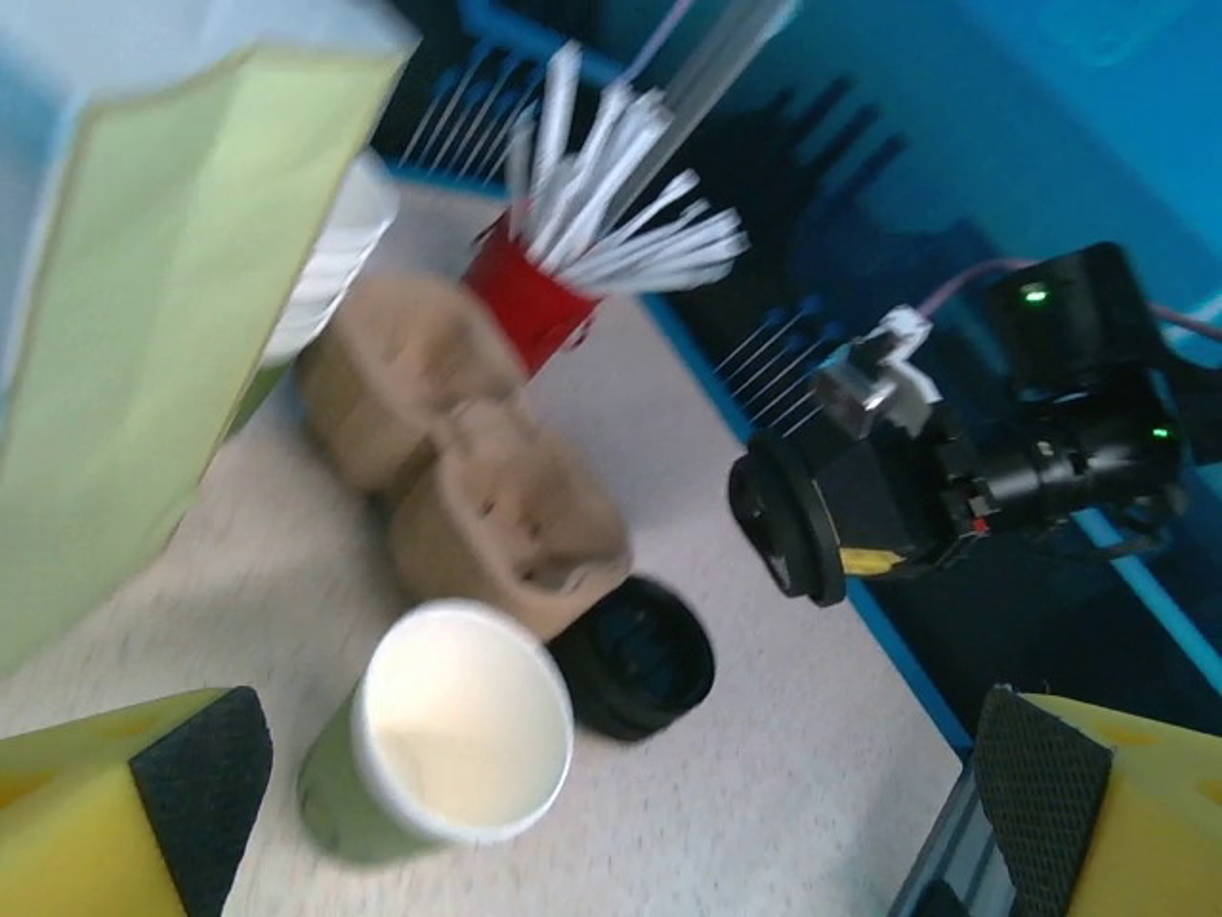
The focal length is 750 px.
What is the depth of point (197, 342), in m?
0.219
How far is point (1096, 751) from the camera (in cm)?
7.2
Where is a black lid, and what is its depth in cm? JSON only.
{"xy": [781, 526], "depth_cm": 31.8}
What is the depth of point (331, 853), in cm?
31.9
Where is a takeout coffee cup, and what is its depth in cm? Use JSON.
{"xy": [449, 736], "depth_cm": 32.2}
